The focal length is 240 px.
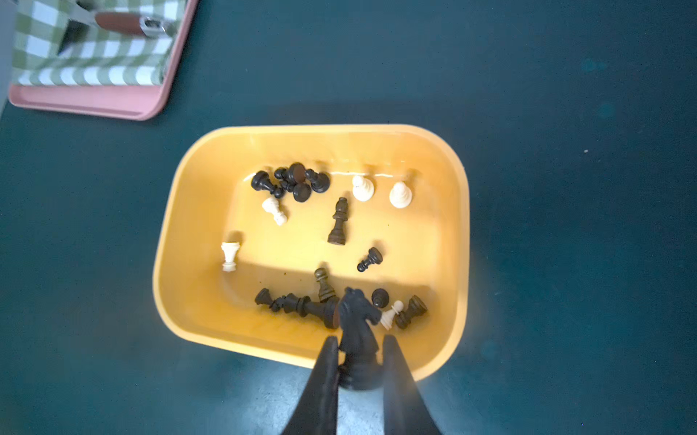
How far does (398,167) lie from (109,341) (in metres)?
0.37

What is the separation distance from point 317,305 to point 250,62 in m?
0.30

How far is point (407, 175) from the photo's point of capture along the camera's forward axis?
24.0 cm

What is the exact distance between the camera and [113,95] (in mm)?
344

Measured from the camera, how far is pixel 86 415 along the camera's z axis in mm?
270

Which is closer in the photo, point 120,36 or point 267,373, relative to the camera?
point 267,373

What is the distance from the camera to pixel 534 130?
0.23 metres

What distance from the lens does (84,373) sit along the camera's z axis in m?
0.28

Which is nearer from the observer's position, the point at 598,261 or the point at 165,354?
the point at 598,261

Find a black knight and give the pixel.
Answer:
[358, 317]

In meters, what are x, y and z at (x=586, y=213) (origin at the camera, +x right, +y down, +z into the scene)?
(0.200, 0.000, 0.209)

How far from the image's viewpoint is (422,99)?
10.17 inches

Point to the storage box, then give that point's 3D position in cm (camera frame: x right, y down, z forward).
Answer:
[314, 129], at (-3.0, -6.4, 19.8)

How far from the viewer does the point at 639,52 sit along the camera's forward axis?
22.3cm

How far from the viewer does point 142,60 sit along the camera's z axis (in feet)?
1.06

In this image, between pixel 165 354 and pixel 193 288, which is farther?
pixel 165 354

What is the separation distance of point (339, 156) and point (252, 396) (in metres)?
0.23

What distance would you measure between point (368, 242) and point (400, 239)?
30 millimetres

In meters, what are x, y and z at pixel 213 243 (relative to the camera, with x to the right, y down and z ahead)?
(-0.143, 0.028, 0.253)
